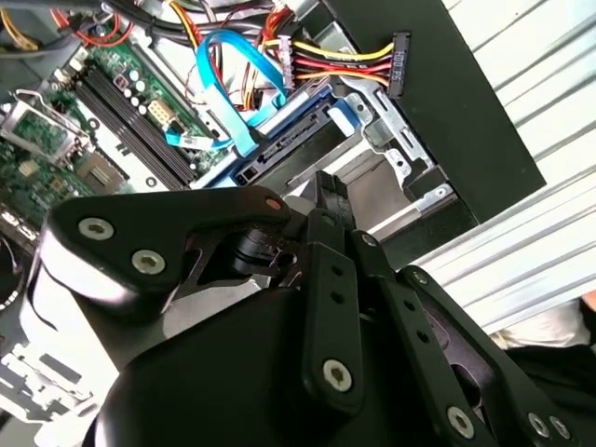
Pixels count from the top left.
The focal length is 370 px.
Q1. What's farther from the viewpoint: point (x=320, y=19) or point (x=59, y=156)?
A1. point (x=59, y=156)

Q2. Of point (x=241, y=119) and point (x=549, y=63), which one is farther from the camera?
A2. point (x=549, y=63)

Q3. Find the distance between point (x=175, y=142) and the camera. Round it.
A3. approx. 30 cm

Q4. What distance is there between point (x=320, y=19) and point (x=583, y=155)? Round it.
A4. approx. 31 cm

Q5. How far is point (x=549, y=63) to point (x=59, y=156)? Round it.
A5. approx. 45 cm

Q6. In this picture, how far from the camera is point (x=169, y=51)? Round it.
A6. approx. 32 cm

Q7. the depth at point (x=583, y=155)? Round it.
A7. approx. 33 cm

